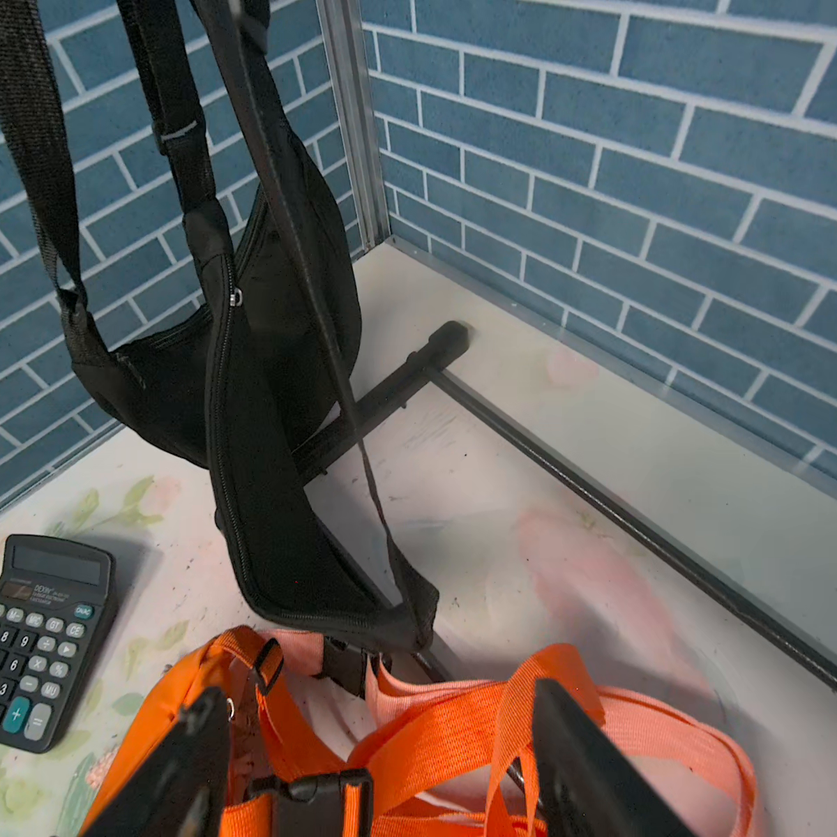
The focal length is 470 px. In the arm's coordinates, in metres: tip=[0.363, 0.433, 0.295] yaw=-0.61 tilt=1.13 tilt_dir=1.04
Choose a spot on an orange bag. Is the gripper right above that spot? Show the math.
Orange bag: at (451, 727)
Spot straight below the gripper: (428, 786)
Offset right in the image ~ 0.016 m
Offset up in the image ~ 0.027 m
Image right, in the arm's axes = (cos(yaw), sin(yaw)) = (cos(-0.61), sin(-0.61)) = (0.820, -0.573)
Image up, in the arm's axes = (-sin(yaw), cos(yaw)) = (0.573, 0.820)
Move = offset right * image right + offset up * image up = 0.016 * (0.820, -0.573) + 0.027 * (0.573, 0.820) = (0.029, 0.013) m
Goal = tip + move = (0.363, 0.433) + (0.029, 0.013) = (0.392, 0.446) m
Distance to move = sqrt(0.029**2 + 0.013**2) = 0.032 m
Lined up (within 0.02 m)? 0.032 >= 0.02, so no
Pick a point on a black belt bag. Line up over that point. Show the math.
Black belt bag: at (223, 388)
Spot straight below the gripper: (428, 786)
Offset right in the image ~ -0.103 m
Offset up in the image ~ 0.174 m
Image right, in the arm's axes = (cos(yaw), sin(yaw)) = (cos(-0.61), sin(-0.61)) = (0.820, -0.573)
Image up, in the arm's axes = (-sin(yaw), cos(yaw)) = (0.573, 0.820)
Move = offset right * image right + offset up * image up = -0.103 * (0.820, -0.573) + 0.174 * (0.573, 0.820) = (0.015, 0.202) m
Goal = tip + move = (0.363, 0.433) + (0.015, 0.202) = (0.378, 0.635) m
Distance to move = sqrt(0.015**2 + 0.202**2) = 0.203 m
Lined up to begin with (within 0.02 m)? 0.203 >= 0.02, so no
